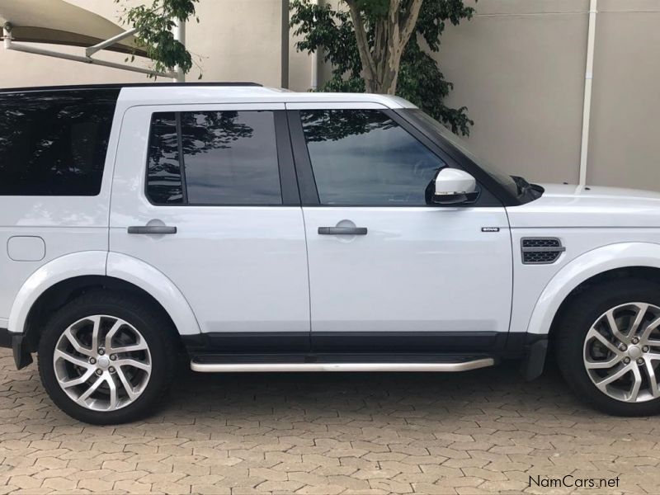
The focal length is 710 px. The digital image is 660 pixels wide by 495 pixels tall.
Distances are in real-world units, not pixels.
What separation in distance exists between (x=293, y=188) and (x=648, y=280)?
7.15 feet

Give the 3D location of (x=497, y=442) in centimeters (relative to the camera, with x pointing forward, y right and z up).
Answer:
(402, 95, -111)

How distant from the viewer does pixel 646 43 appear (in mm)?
9375

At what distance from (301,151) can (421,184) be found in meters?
0.73

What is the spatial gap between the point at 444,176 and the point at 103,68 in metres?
7.86

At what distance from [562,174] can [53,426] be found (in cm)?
769

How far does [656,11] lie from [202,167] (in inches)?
301

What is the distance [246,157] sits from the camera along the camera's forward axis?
13.8 ft

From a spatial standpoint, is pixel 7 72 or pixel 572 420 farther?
pixel 7 72

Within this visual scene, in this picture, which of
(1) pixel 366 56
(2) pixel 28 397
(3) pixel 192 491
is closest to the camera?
(3) pixel 192 491

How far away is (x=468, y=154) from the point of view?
4.21 metres

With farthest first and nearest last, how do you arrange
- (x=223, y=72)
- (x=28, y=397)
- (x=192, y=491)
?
(x=223, y=72) > (x=28, y=397) > (x=192, y=491)

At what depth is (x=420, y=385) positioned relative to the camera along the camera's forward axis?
4941mm

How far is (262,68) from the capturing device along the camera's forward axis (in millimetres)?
9961

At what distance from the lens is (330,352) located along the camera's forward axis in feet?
13.7

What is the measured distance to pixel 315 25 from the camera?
9008 mm

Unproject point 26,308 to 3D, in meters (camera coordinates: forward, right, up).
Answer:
(4.17, -1.79, -0.36)

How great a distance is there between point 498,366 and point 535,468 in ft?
5.46

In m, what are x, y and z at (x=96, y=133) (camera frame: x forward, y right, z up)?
(4.23, -1.40, 0.69)

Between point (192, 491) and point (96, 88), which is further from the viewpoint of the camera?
point (96, 88)

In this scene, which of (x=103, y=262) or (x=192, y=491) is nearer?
(x=192, y=491)

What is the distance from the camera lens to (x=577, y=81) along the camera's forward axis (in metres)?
9.59

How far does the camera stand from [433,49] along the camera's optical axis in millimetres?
9250
